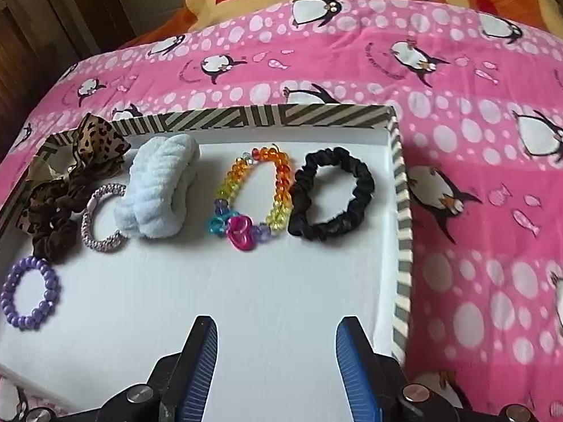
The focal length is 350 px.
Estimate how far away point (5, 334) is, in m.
0.220
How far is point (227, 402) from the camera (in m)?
0.171
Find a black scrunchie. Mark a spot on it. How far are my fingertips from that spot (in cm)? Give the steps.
Where the fingertips would meet: at (273, 335), depth ≈ 12.9 cm
Black scrunchie: at (351, 218), depth ≈ 20.7 cm
Forward = object depth − fingertip depth = 20.7 − 12.9 = 7.8 cm
Right of the fingertips ≈ 4.7 cm
Down from the fingertips ≈ -4.9 cm
Distance = √(forward² + right² + down²) = √(7.8² + 4.7² + (-4.9)²) = 10.3 cm
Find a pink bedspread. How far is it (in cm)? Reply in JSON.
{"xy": [559, 228], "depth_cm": 17.8}
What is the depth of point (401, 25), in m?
0.275
